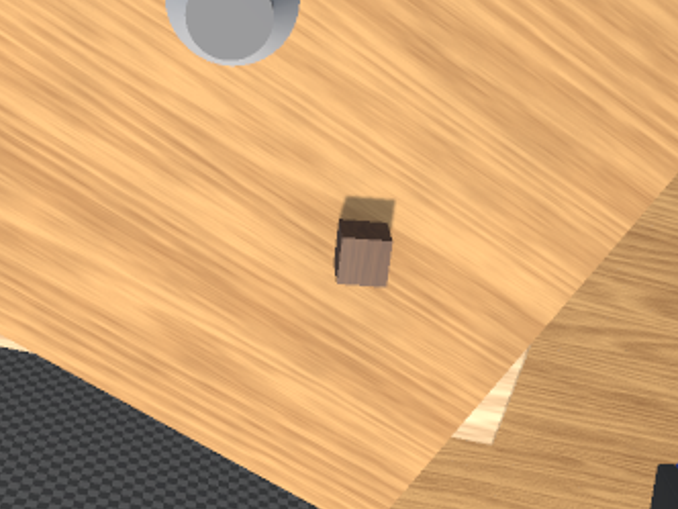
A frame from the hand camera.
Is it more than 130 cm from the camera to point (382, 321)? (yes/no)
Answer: no
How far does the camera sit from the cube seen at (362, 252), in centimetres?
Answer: 47.9
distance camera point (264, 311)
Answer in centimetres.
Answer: 51.5
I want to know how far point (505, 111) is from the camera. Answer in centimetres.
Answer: 48.2
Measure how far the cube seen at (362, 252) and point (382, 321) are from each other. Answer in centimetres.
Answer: 5.7
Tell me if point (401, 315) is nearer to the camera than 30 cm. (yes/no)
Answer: no
